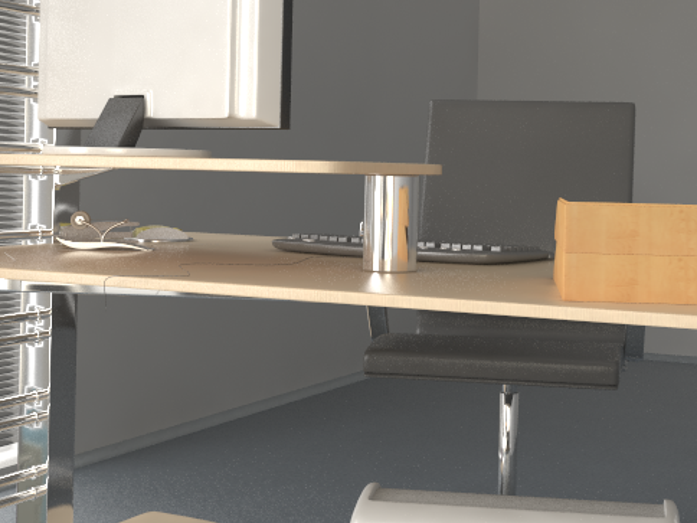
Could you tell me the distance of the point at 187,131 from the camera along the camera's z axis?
4.20 meters

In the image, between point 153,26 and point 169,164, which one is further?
point 153,26

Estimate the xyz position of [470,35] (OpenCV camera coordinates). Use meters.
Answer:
(0.60, -1.12, 6.24)

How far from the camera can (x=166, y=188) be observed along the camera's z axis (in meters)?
4.11

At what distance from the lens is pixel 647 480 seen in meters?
3.66

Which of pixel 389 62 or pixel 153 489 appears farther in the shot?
pixel 389 62

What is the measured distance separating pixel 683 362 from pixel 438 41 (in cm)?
189

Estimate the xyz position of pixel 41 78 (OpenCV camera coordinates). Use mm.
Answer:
(-494, -296, 2088)

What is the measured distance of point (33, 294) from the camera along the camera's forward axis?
241cm

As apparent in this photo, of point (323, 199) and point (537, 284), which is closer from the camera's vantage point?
point (537, 284)

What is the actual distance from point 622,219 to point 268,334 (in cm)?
332

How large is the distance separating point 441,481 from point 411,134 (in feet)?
7.79

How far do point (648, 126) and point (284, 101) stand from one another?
4.43 meters

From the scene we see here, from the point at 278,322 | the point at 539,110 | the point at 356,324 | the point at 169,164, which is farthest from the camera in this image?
the point at 356,324

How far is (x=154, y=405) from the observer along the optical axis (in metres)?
4.13

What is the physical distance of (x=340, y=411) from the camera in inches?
183

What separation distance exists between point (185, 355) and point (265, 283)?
2.66m

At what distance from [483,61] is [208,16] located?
15.2 ft

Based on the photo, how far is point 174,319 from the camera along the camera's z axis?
165 inches

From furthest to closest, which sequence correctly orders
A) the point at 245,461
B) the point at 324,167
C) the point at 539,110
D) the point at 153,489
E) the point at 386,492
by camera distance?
the point at 245,461
the point at 153,489
the point at 539,110
the point at 386,492
the point at 324,167

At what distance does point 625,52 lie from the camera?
5.98 m

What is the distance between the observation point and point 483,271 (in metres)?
1.88

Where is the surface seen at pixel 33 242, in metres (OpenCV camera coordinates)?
(-0.58, -0.04, 2.40)
